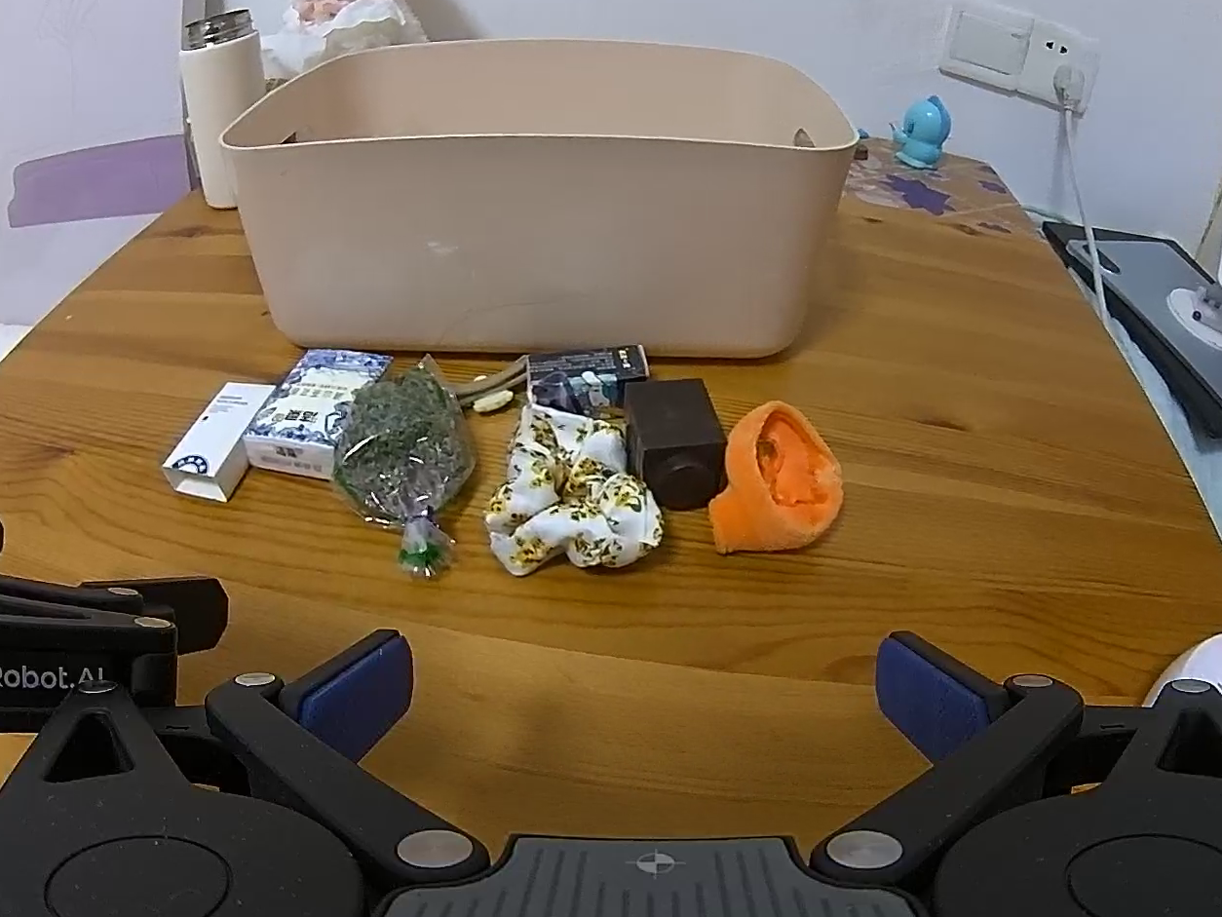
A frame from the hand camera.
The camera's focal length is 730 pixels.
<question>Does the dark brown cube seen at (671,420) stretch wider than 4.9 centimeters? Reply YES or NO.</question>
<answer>NO</answer>
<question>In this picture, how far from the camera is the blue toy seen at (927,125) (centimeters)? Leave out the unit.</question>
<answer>59.3</answer>
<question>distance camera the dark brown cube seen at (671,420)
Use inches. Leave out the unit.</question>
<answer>11.0</answer>
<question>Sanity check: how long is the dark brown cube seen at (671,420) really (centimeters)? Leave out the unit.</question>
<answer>5.3</answer>
